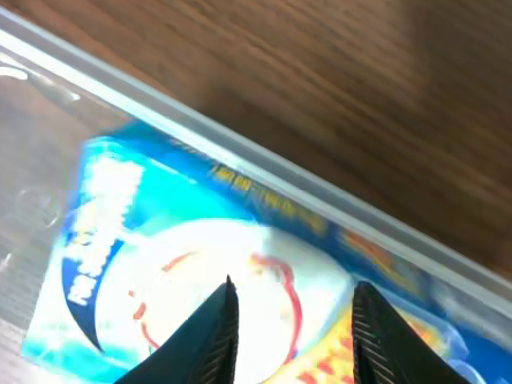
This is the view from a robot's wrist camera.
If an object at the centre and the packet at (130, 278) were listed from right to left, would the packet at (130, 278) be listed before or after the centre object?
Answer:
after
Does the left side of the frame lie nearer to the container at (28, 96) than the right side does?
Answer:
yes
